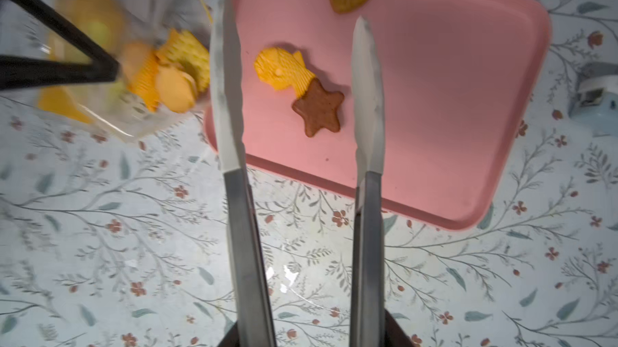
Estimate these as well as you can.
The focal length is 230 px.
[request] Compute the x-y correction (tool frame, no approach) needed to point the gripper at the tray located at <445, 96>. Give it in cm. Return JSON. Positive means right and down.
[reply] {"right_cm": 12.8, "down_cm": -6.4}
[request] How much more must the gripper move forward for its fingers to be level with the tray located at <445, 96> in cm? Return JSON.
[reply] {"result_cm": 19.1}
